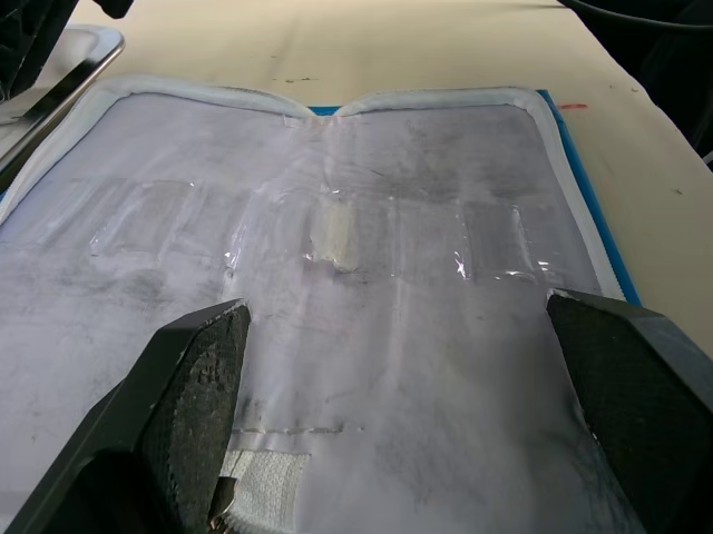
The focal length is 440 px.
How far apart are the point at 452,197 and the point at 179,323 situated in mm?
86

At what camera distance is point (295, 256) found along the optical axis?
0.117 meters

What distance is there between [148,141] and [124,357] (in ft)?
0.292

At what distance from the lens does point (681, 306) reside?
99mm

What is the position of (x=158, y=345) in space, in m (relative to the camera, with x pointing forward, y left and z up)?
(0.069, 0.032, -0.013)

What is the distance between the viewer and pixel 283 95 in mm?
202

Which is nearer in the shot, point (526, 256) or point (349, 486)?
point (349, 486)

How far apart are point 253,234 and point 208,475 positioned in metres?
0.068

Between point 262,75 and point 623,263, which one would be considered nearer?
point 623,263

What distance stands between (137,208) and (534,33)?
0.711ft

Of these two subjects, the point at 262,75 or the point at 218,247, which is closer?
the point at 218,247

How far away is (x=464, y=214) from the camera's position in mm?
124

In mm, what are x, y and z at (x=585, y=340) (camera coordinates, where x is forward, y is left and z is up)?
(81, -44, -14)

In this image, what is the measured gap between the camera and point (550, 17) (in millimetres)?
241

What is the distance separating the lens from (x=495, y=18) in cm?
25.0

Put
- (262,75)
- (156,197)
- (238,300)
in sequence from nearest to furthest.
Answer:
(238,300) < (156,197) < (262,75)

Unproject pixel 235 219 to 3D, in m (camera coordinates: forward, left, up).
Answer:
(0.128, 0.035, 0.014)

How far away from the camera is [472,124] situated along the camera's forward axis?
157mm

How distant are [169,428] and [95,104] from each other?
6.17 inches

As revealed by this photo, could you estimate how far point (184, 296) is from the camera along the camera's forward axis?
4.14 inches

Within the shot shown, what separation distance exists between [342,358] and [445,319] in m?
0.025

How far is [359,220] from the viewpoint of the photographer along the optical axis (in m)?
0.125

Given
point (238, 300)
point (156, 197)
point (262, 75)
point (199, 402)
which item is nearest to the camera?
point (199, 402)
